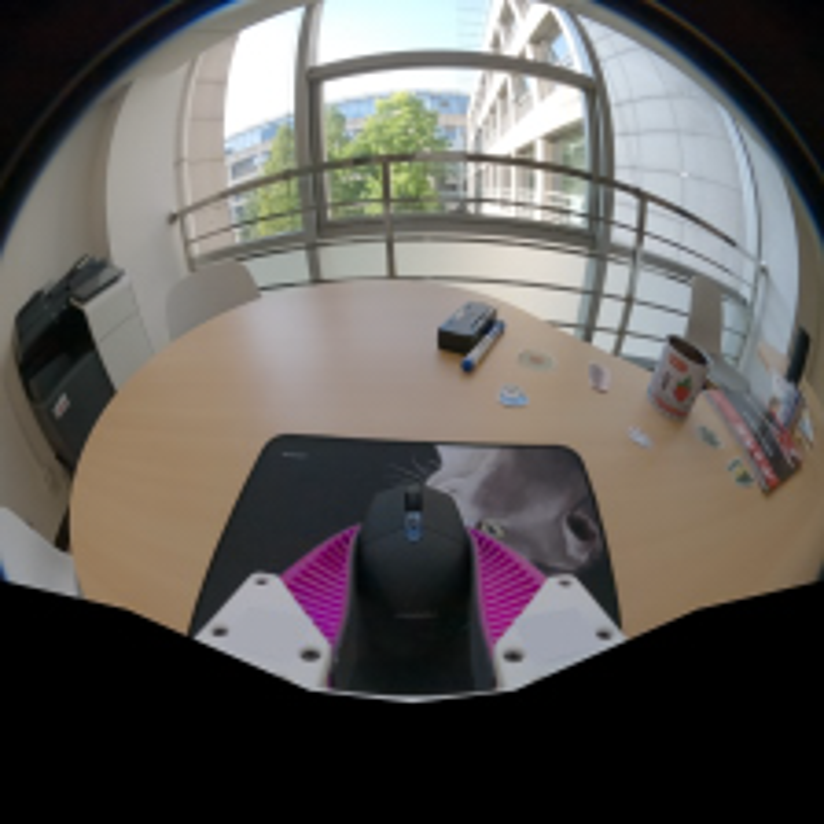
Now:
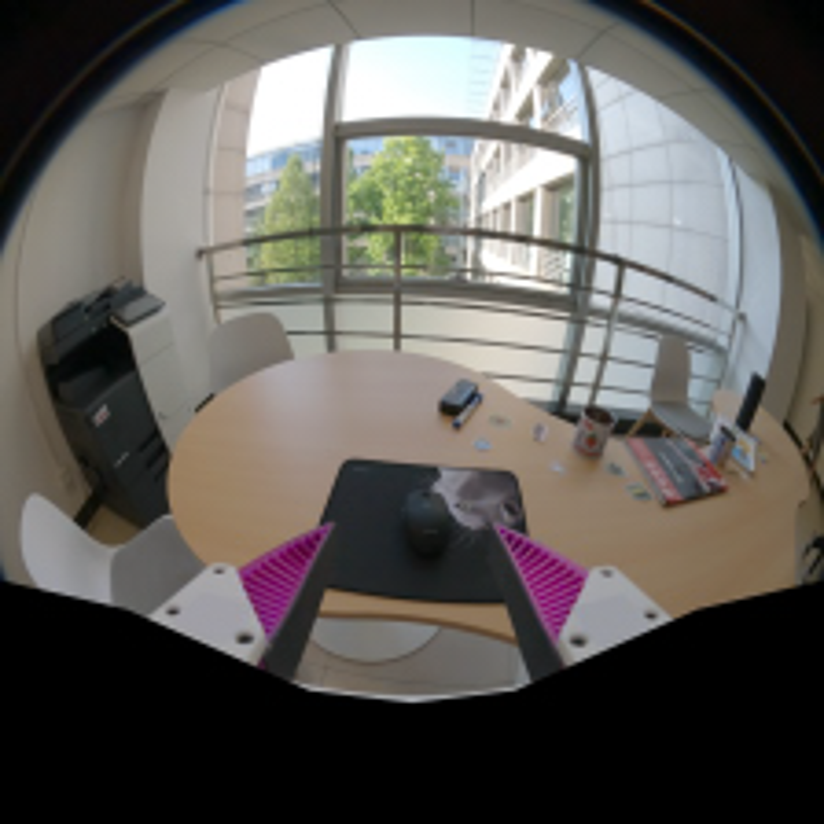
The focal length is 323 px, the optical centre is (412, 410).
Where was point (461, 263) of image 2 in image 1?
[462, 195]
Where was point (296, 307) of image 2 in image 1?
[275, 257]
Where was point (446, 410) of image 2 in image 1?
[451, 345]
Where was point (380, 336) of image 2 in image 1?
[372, 279]
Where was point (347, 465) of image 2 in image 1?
[273, 446]
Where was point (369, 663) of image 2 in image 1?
hidden
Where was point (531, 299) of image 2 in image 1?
[544, 234]
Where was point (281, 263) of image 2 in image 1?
[256, 213]
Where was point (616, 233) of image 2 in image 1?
[632, 166]
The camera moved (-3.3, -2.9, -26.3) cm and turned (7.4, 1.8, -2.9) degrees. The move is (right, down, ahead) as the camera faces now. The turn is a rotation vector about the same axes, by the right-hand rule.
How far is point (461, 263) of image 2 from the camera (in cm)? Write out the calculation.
In image 1: (462, 195)
Lens distortion: too large to triangulate
Depth by eye ≈ 165.7 cm
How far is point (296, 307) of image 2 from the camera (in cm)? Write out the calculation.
In image 1: (275, 257)
Lens distortion: too large to triangulate
Depth by eye ≈ 190.0 cm
